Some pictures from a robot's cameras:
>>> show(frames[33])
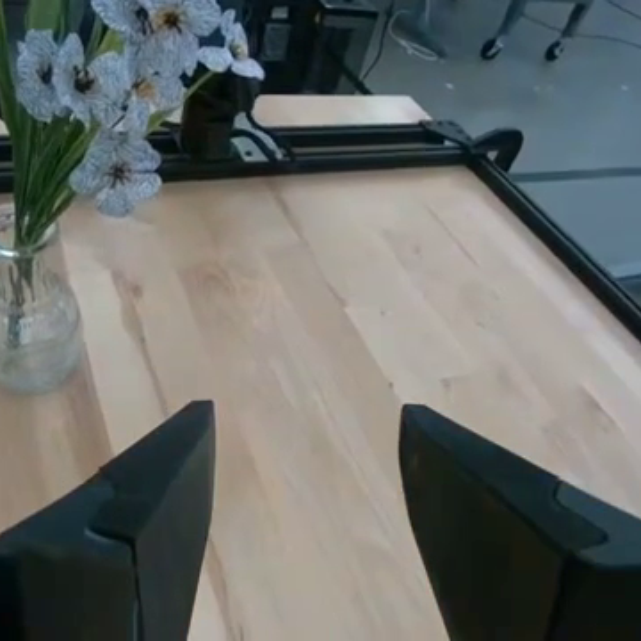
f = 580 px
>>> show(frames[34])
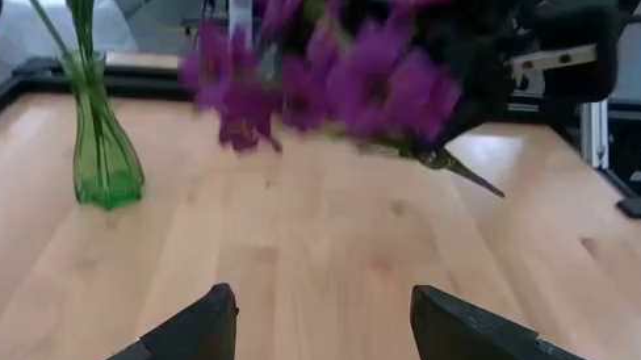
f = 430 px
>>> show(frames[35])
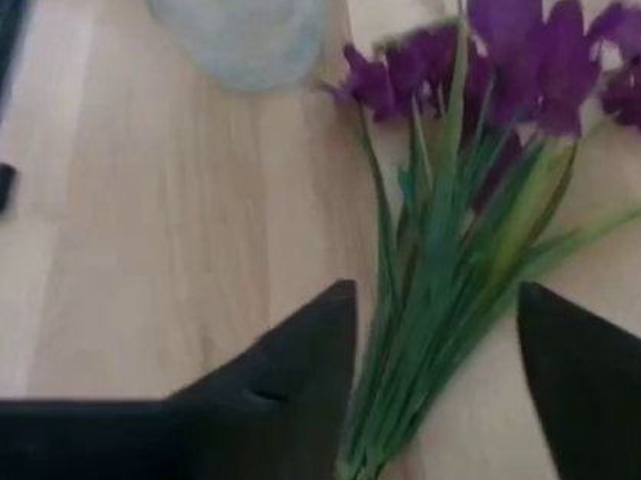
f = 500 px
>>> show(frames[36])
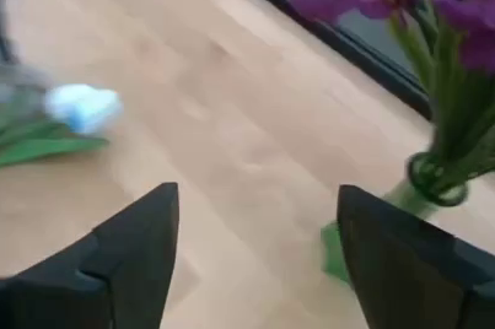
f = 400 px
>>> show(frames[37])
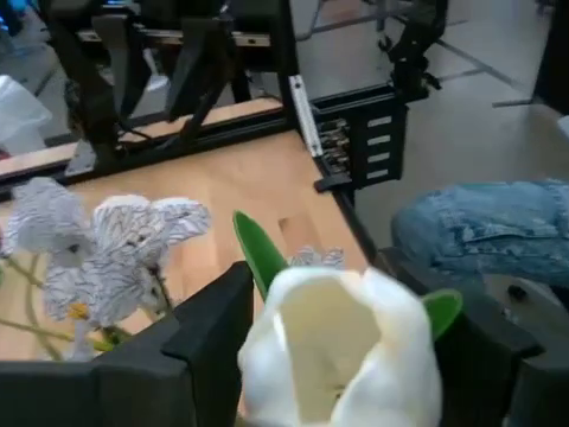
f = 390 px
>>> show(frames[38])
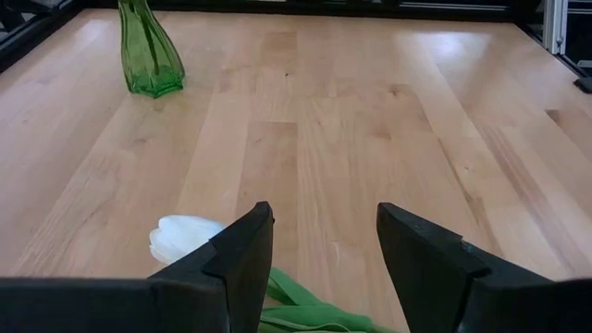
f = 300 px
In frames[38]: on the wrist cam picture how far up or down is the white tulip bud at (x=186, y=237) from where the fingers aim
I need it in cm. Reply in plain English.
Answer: I'd say 3.2 centimetres down.
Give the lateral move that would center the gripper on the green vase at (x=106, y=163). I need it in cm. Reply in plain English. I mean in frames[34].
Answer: Roughly 17.0 centimetres to the left for the green vase at (x=106, y=163).
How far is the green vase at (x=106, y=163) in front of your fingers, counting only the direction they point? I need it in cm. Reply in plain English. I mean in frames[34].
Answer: Roughly 27.7 centimetres ahead of the tips.
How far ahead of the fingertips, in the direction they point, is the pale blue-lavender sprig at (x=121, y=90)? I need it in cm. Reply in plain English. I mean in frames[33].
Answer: The pale blue-lavender sprig at (x=121, y=90) is 14.2 centimetres ahead.
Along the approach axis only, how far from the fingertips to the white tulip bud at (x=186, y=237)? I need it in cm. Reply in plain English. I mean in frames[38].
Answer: About 3.9 centimetres along the axis.
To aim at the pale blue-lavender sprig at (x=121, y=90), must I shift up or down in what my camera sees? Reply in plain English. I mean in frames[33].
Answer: Up, in the image.
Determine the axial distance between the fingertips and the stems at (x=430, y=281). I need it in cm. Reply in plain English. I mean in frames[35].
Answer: Close to 4.7 centimetres.
